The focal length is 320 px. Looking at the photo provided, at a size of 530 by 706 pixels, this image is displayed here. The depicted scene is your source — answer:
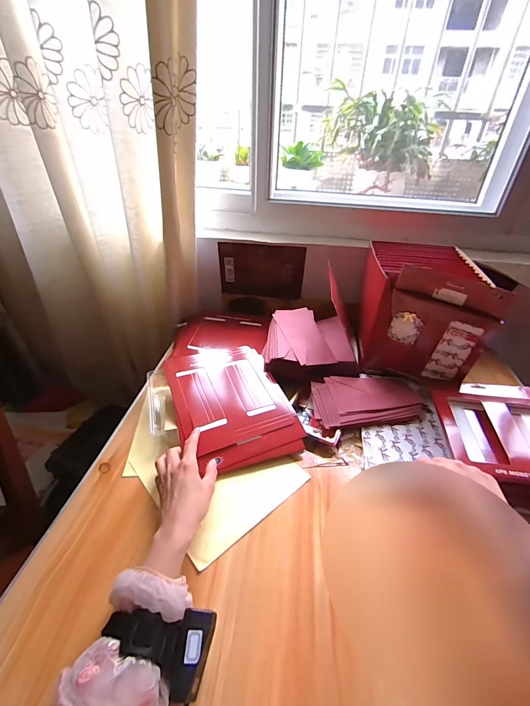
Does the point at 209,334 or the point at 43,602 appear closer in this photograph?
the point at 43,602

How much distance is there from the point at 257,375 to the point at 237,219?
1.519 feet

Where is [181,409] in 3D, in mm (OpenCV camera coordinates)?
(-149, 102, 579)

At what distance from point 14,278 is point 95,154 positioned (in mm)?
490

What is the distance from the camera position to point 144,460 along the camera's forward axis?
0.553 meters

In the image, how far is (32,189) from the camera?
30.88 inches

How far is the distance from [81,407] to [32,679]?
3.051ft

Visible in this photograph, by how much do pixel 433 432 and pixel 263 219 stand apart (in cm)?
66.4

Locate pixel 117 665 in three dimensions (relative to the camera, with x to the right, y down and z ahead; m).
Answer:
(-0.135, 0.286, 0.296)

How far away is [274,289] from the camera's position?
0.936m

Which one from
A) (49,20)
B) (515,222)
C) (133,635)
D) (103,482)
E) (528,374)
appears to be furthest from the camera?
(528,374)

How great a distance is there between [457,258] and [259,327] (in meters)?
0.486

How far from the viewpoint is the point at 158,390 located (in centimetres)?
67.9

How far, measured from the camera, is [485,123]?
1.134 m

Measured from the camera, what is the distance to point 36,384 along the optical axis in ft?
3.616

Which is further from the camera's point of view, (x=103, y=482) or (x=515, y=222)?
(x=515, y=222)

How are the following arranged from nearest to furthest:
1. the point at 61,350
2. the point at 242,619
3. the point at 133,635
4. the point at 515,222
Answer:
the point at 133,635 → the point at 242,619 → the point at 515,222 → the point at 61,350

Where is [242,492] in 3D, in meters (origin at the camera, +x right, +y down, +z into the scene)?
(-0.035, 0.219, 0.507)

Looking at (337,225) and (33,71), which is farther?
(337,225)

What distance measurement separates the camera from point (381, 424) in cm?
61.5

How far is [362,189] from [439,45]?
0.500 metres

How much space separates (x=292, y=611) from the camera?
1.278 feet

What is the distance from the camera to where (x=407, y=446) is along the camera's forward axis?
57.8 centimetres
